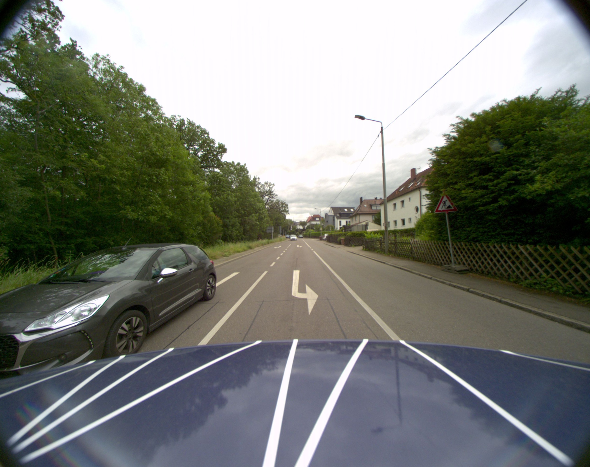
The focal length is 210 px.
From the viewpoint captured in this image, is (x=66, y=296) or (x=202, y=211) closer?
(x=66, y=296)

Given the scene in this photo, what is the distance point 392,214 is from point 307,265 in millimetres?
29517

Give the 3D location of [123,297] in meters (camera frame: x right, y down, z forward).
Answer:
(-2.36, 0.83, 2.83)

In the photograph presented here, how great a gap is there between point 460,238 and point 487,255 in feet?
3.59

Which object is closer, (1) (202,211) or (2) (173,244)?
(2) (173,244)

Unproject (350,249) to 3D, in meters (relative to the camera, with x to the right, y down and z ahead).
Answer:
(5.60, 1.40, 21.33)

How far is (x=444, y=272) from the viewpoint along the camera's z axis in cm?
789

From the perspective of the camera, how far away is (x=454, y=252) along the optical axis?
7.69 meters

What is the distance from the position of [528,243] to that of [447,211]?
2.22m

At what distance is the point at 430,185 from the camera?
312 inches

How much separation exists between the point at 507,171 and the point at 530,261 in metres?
2.60

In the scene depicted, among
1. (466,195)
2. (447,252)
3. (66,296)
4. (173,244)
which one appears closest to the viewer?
(66,296)

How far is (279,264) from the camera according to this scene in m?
11.9

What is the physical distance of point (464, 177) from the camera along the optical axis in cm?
647

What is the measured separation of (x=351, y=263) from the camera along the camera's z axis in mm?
11609

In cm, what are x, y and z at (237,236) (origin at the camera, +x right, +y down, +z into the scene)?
(-964, 12, 3392)

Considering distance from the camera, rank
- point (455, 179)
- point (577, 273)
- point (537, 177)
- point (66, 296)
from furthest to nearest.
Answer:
point (455, 179) → point (537, 177) → point (577, 273) → point (66, 296)

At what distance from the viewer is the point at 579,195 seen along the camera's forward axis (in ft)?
14.2

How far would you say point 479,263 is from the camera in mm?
6858

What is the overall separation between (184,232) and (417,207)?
28339 millimetres

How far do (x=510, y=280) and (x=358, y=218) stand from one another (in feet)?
165

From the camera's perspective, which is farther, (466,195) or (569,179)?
(466,195)

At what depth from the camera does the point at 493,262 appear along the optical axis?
6160 millimetres
